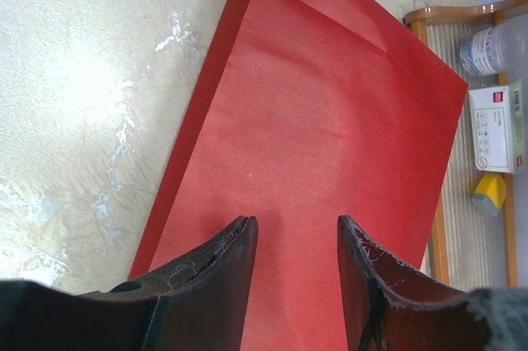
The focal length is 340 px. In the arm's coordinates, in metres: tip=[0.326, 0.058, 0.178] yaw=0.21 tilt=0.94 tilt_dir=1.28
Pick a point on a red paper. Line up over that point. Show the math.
Red paper: pixel (327, 101)
Going straight down, the gripper lands at: (235, 199)
Error right in the image ≈ 0.071 m
Error up in the image ≈ 0.066 m
Image right, in the arm's axes = (cos(yaw), sin(yaw)) = (cos(0.21), sin(0.21)) = (0.978, 0.208)
Image up, in the arm's axes = (-sin(yaw), cos(yaw)) = (-0.208, 0.978)
Move = error right · image right + error up · image up = 0.071 · (0.978, 0.208) + 0.066 · (-0.208, 0.978) = (0.056, 0.079) m
Goal = tip + move = (0.326, 0.058) + (0.056, 0.079) = (0.382, 0.137) m
Distance to move = √(0.056² + 0.079²) = 0.097 m
Lined up before moving (within 0.02 m)? 0.097 ≥ 0.02, so no
